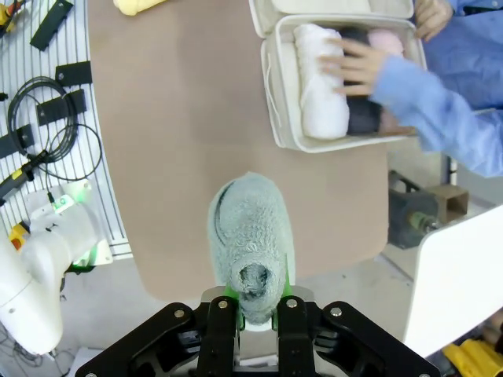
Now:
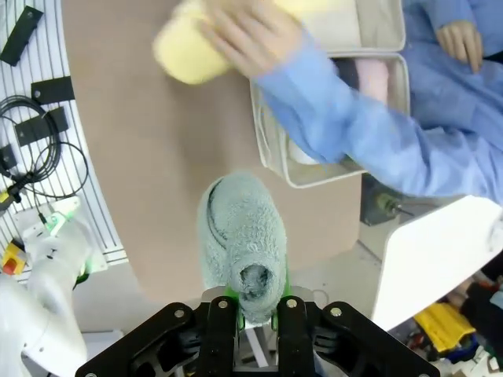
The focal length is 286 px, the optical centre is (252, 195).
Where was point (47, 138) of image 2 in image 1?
[65, 119]
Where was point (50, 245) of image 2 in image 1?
[52, 221]
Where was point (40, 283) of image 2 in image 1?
[31, 250]
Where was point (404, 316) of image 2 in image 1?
[438, 345]
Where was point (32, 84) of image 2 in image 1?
[57, 67]
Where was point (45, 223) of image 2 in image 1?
[52, 203]
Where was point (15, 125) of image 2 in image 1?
[37, 104]
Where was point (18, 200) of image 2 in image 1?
[30, 179]
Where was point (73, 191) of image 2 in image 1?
[85, 174]
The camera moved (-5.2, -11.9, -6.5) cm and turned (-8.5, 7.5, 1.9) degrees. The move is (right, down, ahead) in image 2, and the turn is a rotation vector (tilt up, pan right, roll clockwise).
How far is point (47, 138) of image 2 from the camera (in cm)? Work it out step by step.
In image 1: (65, 119)
Lens distortion: too large to triangulate
Depth by eye: about 56.7 cm
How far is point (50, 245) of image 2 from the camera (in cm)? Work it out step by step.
In image 1: (52, 221)
Lens distortion: too large to triangulate
Depth by eye: about 54.8 cm
